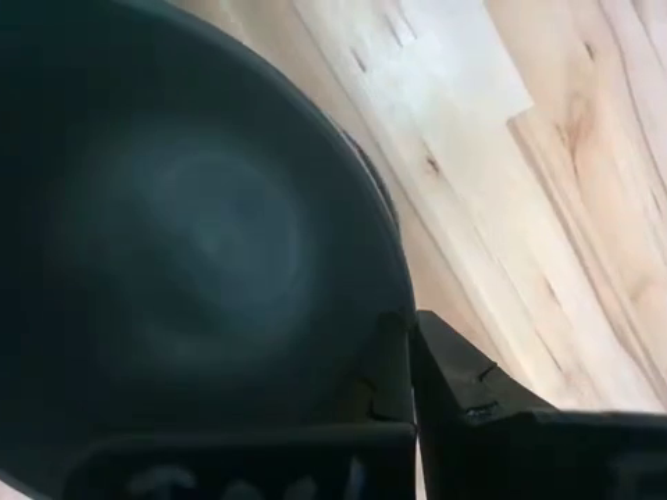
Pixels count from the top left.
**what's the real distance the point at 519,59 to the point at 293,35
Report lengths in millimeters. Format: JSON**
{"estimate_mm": 140}

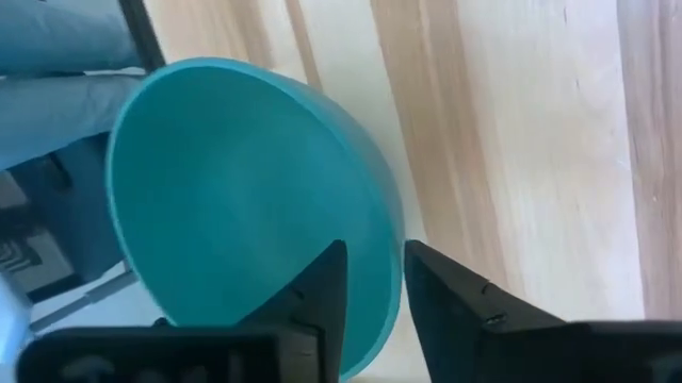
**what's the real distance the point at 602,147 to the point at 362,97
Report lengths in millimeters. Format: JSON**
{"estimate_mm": 107}

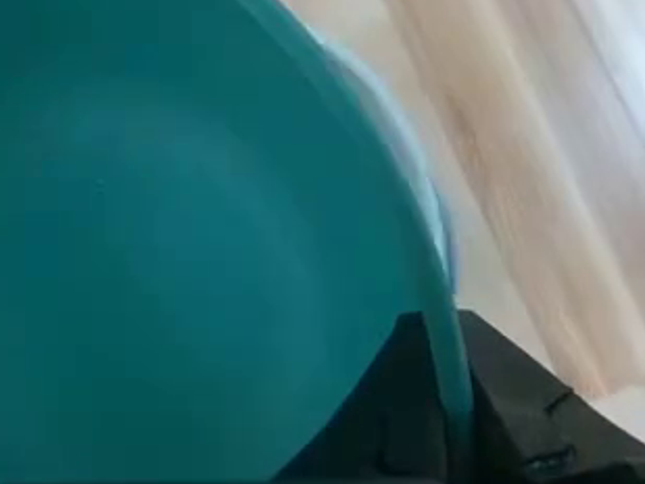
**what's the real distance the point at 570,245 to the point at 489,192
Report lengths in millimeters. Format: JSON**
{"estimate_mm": 44}

